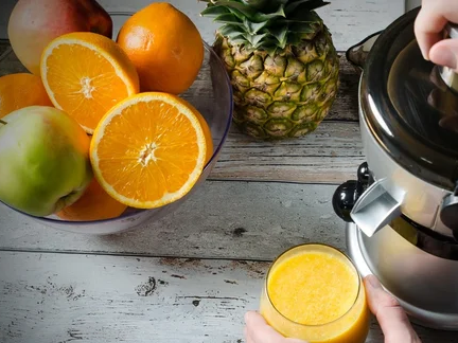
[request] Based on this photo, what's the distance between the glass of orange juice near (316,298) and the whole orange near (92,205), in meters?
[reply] 0.204
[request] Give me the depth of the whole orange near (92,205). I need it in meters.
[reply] 0.813
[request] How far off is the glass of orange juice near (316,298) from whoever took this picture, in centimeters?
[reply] 77.5
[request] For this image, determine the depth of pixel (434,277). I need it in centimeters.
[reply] 77.6
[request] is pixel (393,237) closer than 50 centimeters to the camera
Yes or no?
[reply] No.
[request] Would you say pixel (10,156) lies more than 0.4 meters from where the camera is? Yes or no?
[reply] Yes.
